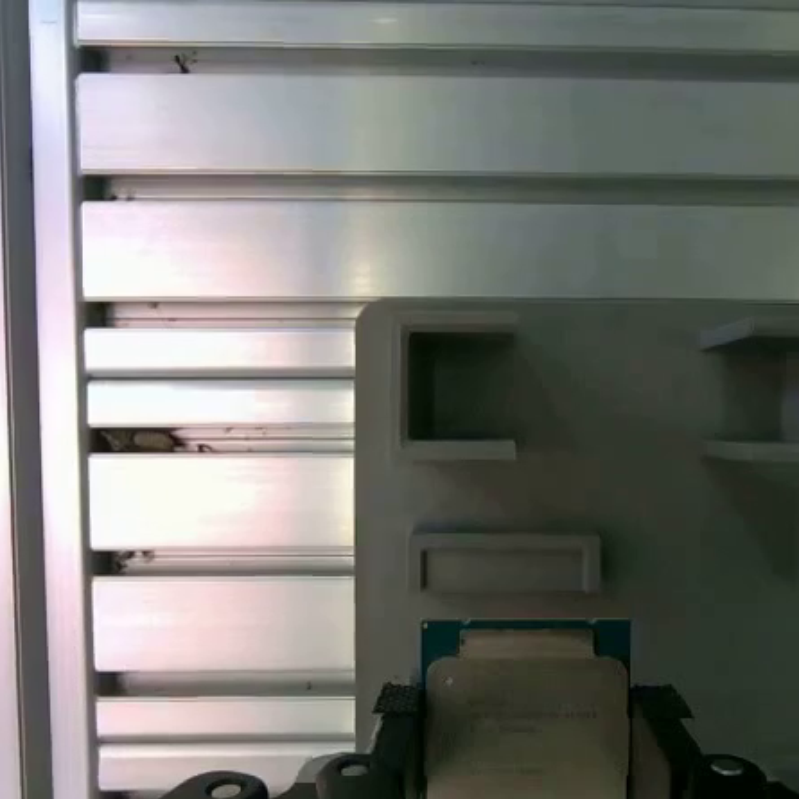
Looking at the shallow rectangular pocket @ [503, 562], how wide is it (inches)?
Just about 0.7 inches.

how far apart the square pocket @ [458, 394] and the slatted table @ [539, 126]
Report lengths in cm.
8.9 centimetres or so.

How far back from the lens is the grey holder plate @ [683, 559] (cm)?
I'd say 22.5 centimetres.

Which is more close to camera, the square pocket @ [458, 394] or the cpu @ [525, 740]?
Should be the cpu.

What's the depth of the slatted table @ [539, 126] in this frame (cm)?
Estimated at 22.4 centimetres.

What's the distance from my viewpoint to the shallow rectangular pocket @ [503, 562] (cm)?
21.1 centimetres, roughly.

